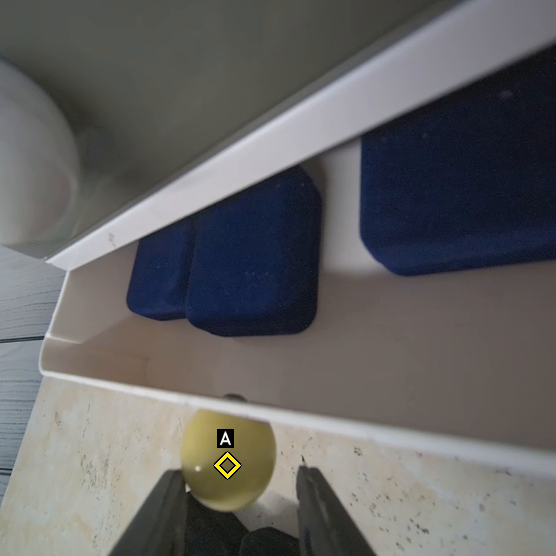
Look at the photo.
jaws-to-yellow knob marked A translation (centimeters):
left: 0.4, up: 1.5, back: 0.9
